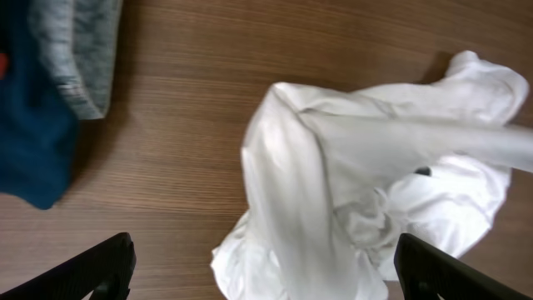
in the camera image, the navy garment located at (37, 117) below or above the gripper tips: above
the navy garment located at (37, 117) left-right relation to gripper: left
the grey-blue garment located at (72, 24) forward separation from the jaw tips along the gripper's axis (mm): 143
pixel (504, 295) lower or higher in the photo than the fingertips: lower
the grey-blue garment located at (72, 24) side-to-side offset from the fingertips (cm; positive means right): -14
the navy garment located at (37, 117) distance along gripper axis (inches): 4
